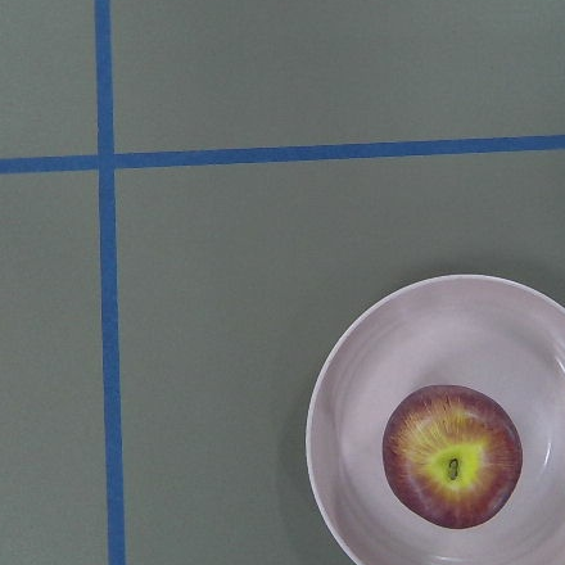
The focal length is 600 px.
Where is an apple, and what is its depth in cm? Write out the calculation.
Pixel: (451, 444)
Edges: (389, 417), (512, 491)
Apparent size = sqrt((512 - 389)**2 + (491 - 417)**2) = 144 px
Physical size ~ 7.6 cm
Distance from the camera = focal length * physical size / apparent size = 600 * 7.6 / 144 = 31.7 cm
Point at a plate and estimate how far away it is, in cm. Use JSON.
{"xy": [491, 335], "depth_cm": 39.6}
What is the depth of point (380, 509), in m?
0.382
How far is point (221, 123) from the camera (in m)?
0.404
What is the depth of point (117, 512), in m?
0.374
